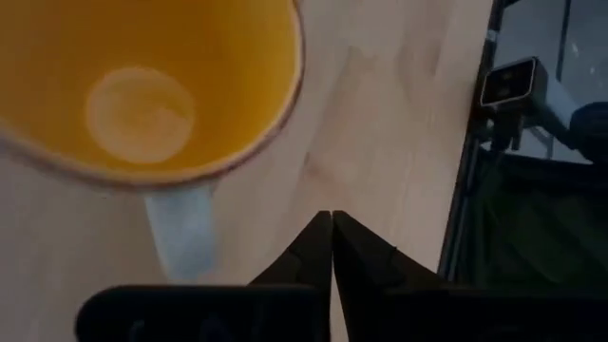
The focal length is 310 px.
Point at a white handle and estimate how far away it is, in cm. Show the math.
Location: (181, 228)
Opposite edges: (154, 237), (213, 230)
Size in pixels = √((213 − 154)² + (237 − 230)²) = 59 px
Real size ≈ 3.1 cm
Depth = focal length × real size ÷ size in pixels = 310 × 3.1 ÷ 59 = 16.3 cm
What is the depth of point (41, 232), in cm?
13.9
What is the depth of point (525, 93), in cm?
26.5
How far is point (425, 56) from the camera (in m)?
0.285
